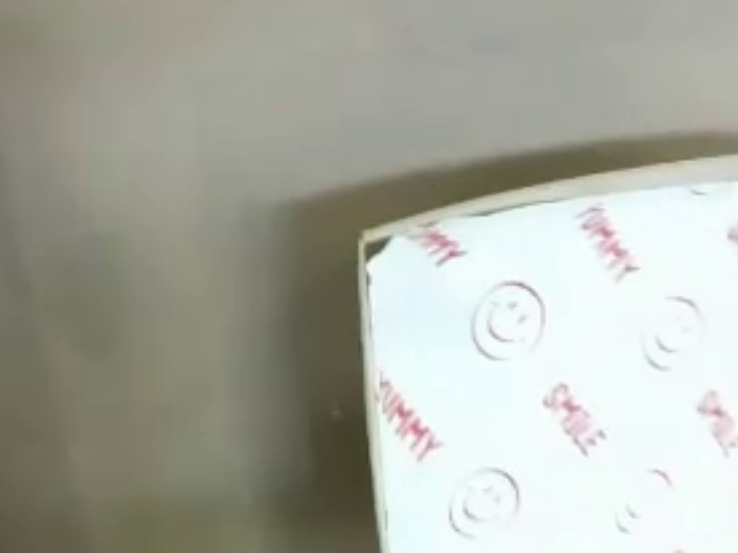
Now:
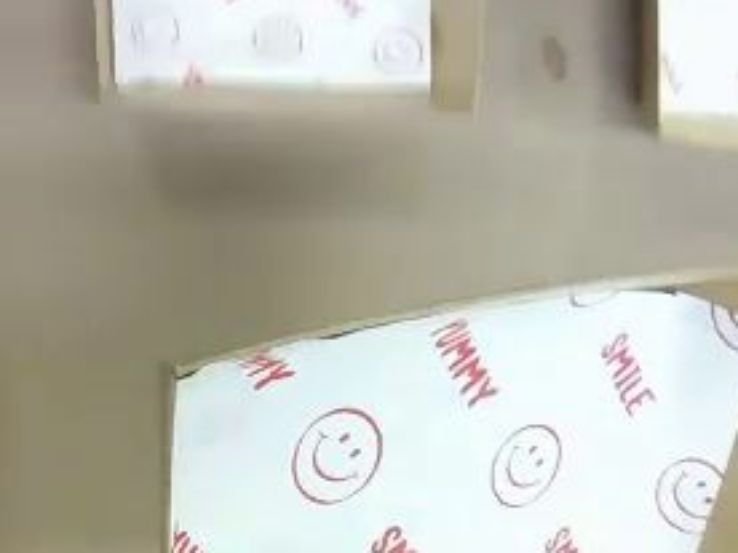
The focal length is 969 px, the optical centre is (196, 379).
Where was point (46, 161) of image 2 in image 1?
[178, 2]
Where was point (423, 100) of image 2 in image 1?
out of view
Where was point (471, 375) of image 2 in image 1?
moved
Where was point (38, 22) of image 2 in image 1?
out of view
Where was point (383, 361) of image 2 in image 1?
moved
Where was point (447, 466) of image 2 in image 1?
moved
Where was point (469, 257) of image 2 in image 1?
out of view
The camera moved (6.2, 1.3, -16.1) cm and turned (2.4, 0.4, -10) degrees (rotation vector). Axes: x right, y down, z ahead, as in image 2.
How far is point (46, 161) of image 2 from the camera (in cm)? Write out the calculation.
In image 1: (178, 2)
Lens distortion: too large to triangulate
Depth ~ 34.6 cm
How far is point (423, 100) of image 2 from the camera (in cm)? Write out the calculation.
In image 1: out of view, so can't triangulate
Depth ~ 35.1 cm
